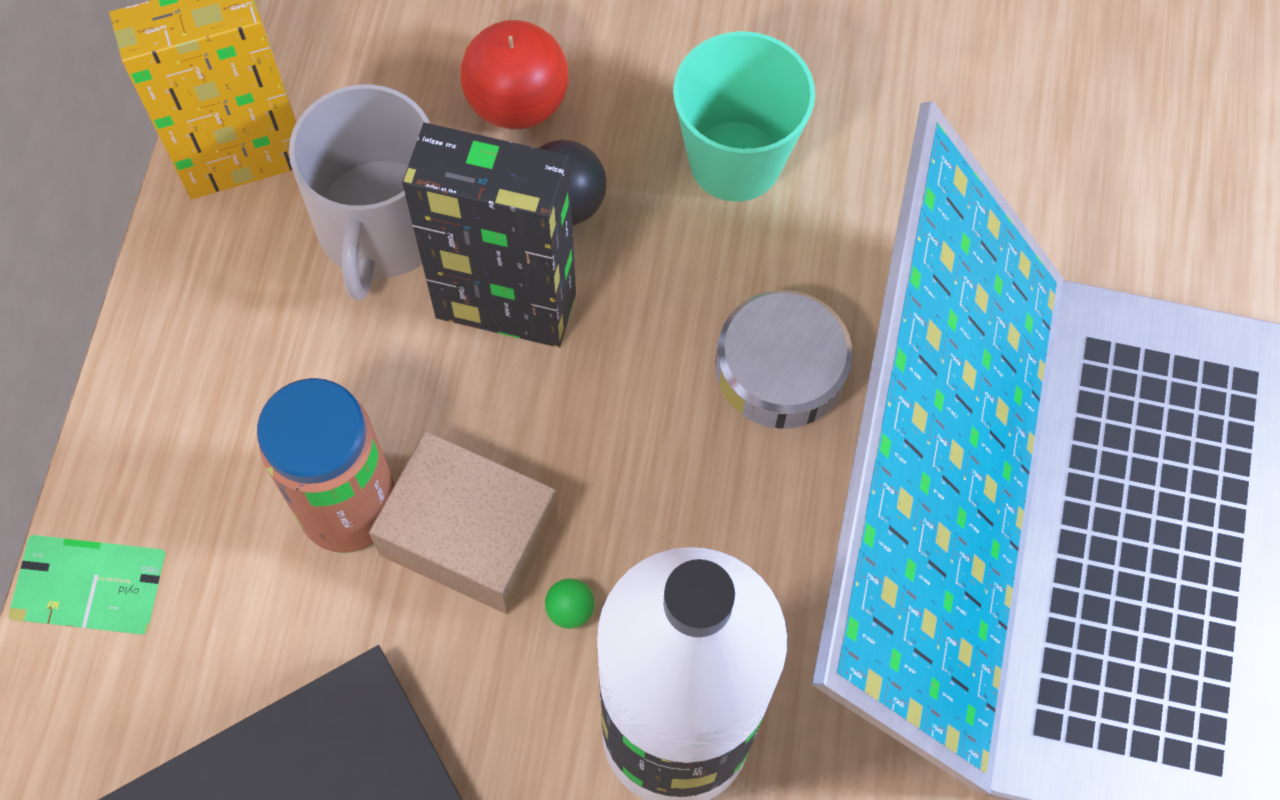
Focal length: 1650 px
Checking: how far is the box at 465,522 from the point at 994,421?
Around 0.320 m
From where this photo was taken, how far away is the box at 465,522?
Around 0.978 m
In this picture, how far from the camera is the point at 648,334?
Around 1.079 m
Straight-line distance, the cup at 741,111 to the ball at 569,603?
Around 0.366 m
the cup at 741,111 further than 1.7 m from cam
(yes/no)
No
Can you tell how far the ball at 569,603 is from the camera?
Around 0.980 m
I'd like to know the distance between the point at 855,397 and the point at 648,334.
Around 0.140 m
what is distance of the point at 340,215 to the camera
Around 1.014 m
